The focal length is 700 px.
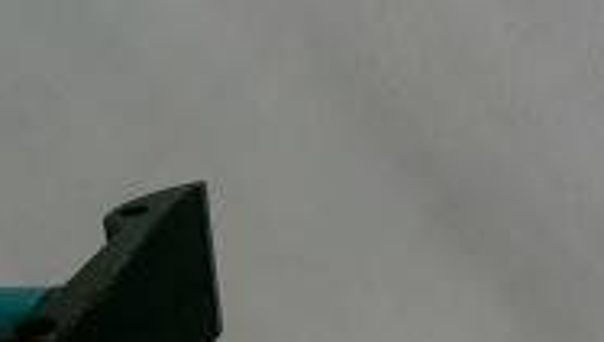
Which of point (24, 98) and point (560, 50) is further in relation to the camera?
point (24, 98)

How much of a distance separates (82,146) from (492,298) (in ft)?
0.45

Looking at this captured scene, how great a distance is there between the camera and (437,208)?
220mm

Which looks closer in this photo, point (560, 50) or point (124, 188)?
point (560, 50)

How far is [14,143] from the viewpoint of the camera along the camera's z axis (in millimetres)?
235

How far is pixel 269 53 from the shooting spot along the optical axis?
0.22 m

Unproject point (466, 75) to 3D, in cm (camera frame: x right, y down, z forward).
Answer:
(5.2, -3.0, 21.6)

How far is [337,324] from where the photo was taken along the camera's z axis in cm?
22.8

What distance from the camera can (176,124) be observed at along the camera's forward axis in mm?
228

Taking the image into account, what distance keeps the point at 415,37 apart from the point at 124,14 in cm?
8.9

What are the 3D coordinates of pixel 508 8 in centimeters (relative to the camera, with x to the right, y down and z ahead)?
(6.4, -5.1, 21.2)

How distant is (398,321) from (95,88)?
0.12 metres

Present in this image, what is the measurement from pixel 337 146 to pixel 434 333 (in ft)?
0.22

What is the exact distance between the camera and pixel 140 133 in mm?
230

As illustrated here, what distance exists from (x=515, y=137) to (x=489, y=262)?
41mm

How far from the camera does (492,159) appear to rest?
0.711 feet

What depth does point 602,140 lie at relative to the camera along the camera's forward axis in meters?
0.21

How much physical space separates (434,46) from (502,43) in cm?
2.1

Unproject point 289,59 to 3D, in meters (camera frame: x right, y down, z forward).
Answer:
(-0.003, -0.035, 0.222)

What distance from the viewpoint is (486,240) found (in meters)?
0.22
